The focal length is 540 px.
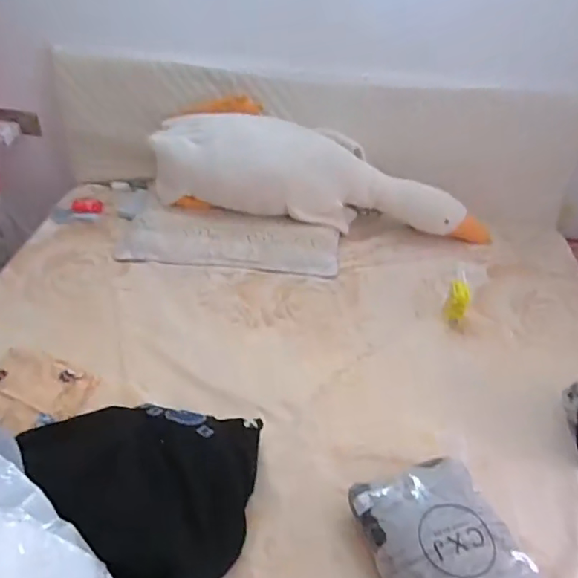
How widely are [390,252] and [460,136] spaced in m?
0.463

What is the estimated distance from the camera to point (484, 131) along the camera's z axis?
5.949 feet

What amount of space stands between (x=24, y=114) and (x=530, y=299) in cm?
192.3

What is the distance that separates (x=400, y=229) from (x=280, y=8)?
1.324 meters

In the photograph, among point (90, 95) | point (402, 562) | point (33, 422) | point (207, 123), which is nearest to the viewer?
point (402, 562)

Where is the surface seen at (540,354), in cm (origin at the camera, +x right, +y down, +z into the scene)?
(70.2, 18.6, 151.0)

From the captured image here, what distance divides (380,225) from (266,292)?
1.660ft

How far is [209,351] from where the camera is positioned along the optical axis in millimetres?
1399

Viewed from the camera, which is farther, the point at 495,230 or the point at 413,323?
the point at 495,230

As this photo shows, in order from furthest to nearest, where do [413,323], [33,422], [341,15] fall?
[341,15] → [413,323] → [33,422]

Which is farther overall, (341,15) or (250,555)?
(341,15)

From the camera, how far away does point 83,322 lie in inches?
56.52

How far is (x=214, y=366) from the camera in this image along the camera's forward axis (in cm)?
136.1

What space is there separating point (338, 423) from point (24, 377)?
746mm

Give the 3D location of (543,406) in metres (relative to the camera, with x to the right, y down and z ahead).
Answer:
(0.643, 0.299, 1.357)

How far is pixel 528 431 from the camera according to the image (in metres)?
1.288

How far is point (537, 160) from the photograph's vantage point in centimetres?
183.7

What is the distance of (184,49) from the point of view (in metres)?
2.526

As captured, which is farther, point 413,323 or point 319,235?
point 319,235

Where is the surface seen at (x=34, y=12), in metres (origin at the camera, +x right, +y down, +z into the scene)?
(-0.938, -1.014, 2.042)

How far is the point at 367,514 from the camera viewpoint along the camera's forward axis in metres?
0.987

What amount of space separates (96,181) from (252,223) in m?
0.708

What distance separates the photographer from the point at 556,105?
69.68 inches
